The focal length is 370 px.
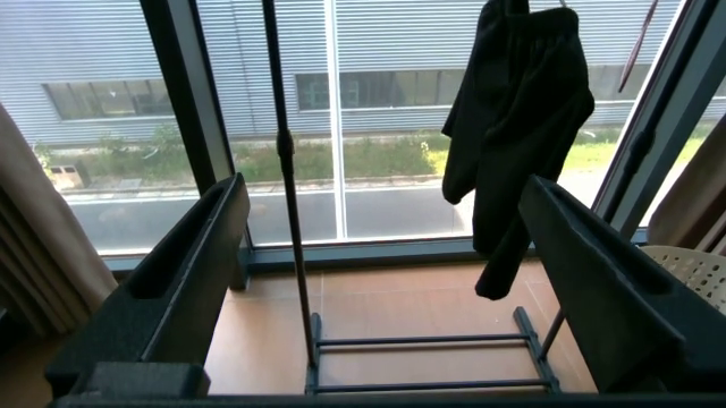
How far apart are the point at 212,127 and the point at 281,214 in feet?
1.325

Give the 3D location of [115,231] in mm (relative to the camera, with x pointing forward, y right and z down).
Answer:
(1295, -874, 93)

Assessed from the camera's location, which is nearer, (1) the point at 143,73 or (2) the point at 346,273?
(1) the point at 143,73

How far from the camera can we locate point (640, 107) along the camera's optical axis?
1089 mm

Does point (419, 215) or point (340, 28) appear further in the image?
point (419, 215)

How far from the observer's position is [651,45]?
1.007 meters

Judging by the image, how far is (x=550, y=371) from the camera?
1001 millimetres

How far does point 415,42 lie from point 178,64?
592 mm

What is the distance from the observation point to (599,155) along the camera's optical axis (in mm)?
1224

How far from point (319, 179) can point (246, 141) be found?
0.257m

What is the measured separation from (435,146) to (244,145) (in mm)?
589

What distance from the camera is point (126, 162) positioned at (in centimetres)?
114.2

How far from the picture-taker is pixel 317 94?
3.426 feet

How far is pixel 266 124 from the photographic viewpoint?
3.564 ft

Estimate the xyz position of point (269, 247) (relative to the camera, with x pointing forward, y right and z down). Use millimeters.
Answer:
(1396, -351, 160)

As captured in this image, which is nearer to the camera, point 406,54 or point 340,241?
point 406,54

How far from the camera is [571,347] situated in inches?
42.69

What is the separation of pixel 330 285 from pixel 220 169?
0.543 m

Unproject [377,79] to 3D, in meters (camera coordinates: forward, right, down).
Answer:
(1.023, 0.040, -0.347)

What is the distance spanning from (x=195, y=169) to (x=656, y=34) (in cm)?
130.8

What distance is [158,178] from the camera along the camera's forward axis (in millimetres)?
1177
